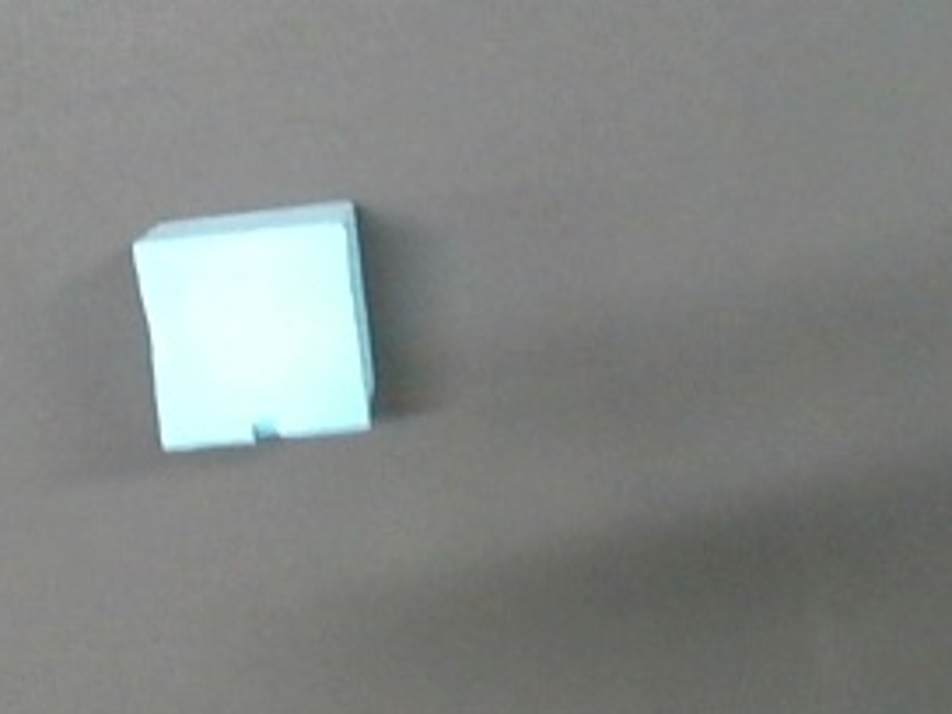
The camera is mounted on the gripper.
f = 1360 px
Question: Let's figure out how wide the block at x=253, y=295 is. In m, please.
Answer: 0.060

